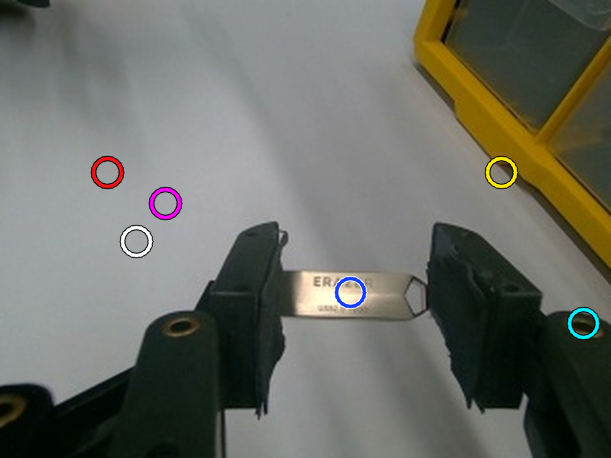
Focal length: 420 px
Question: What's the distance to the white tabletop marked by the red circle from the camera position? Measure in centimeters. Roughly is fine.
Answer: 22 cm

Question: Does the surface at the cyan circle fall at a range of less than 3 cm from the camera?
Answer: nope

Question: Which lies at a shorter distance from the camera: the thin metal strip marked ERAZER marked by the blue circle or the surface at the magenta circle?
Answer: the thin metal strip marked ERAZER marked by the blue circle

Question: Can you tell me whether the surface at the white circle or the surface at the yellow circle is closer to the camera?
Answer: the surface at the white circle

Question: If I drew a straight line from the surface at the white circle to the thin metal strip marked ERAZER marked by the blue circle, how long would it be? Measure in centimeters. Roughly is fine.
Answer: 14 cm

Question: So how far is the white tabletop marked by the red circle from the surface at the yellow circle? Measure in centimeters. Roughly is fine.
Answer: 23 cm

